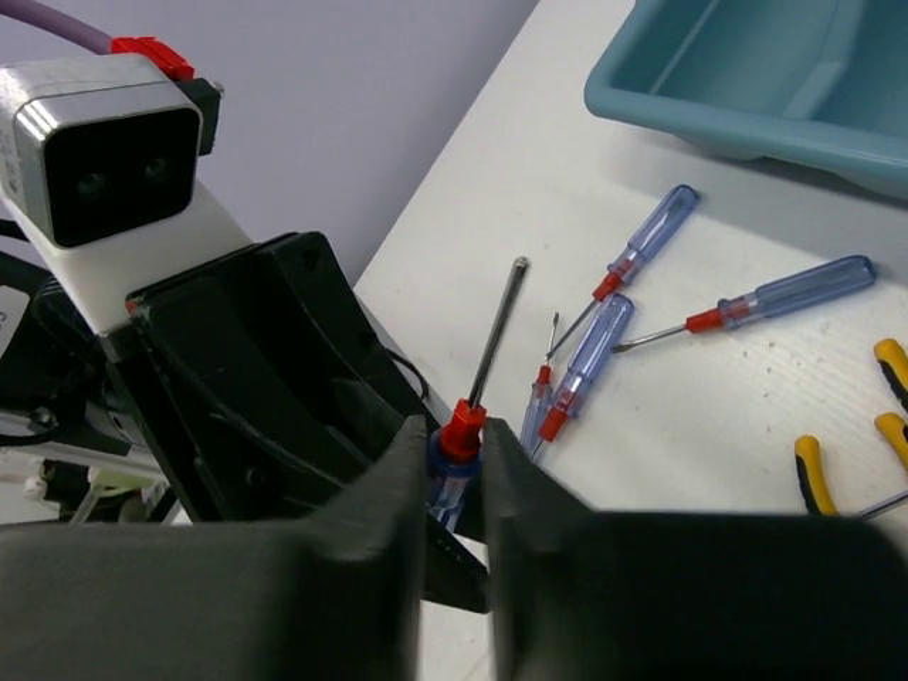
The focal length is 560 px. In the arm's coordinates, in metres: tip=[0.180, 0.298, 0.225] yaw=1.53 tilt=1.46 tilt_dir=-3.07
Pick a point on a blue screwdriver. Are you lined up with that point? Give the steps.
Blue screwdriver: pixel (840, 277)
Where the gripper would land if lowered vertically: (762, 560)
Offset right in the picture ≈ 0.086 m
Offset up in the picture ≈ 0.135 m
Picture right, in the arm's axes = (cos(yaw), sin(yaw)) = (cos(1.53), sin(1.53)) = (0.041, 0.999)
Picture up, in the arm's axes = (-sin(yaw), cos(yaw)) = (-0.999, 0.041)
Move = offset right · picture right + offset up · picture up = 0.086 · (0.041, 0.999) + 0.135 · (-0.999, 0.041) = (-0.131, 0.091) m
Goal = tip + move = (0.180, 0.298) + (-0.131, 0.091) = (0.049, 0.389) m
Length of the move = √((-0.131)² + 0.091²) = 0.160 m
Lined up (within 0.02 m)? 0.160 ≥ 0.02, so no
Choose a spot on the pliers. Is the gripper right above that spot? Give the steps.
Pliers: pixel (809, 467)
Where the gripper would land if lowered vertically: (762, 560)
Offset right in the picture ≈ 0.038 m
Offset up in the picture ≈ 0.038 m
Picture right, in the arm's axes = (cos(yaw), sin(yaw)) = (cos(1.53), sin(1.53)) = (0.041, 0.999)
Picture up, in the arm's axes = (-sin(yaw), cos(yaw)) = (-0.999, 0.041)
Move = offset right · picture right + offset up · picture up = 0.038 · (0.041, 0.999) + 0.038 · (-0.999, 0.041) = (-0.036, 0.040) m
Goal = tip + move = (0.180, 0.298) + (-0.036, 0.040) = (0.144, 0.338) m
Length of the move = √((-0.036)² + 0.040²) = 0.054 m
Lined up (within 0.02 m)? 0.054 ≥ 0.02, so no
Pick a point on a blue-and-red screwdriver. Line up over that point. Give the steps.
Blue-and-red screwdriver: pixel (683, 199)
Where the gripper would land if lowered vertically: (762, 560)
Offset right in the picture ≈ 0.021 m (measured parallel to the ground, though from here the point appears left of the landing spot)
Offset up in the picture ≈ 0.240 m
Picture right, in the arm's axes = (cos(yaw), sin(yaw)) = (cos(1.53), sin(1.53)) = (0.041, 0.999)
Picture up, in the arm's axes = (-sin(yaw), cos(yaw)) = (-0.999, 0.041)
Move = offset right · picture right + offset up · picture up = 0.021 · (0.041, 0.999) + 0.240 · (-0.999, 0.041) = (-0.239, 0.031) m
Goal = tip + move = (0.180, 0.298) + (-0.239, 0.031) = (-0.059, 0.329) m
Length of the move = √((-0.239)² + 0.031²) = 0.241 m
Lined up before moving (within 0.02 m)? 0.241 ≥ 0.02, so no
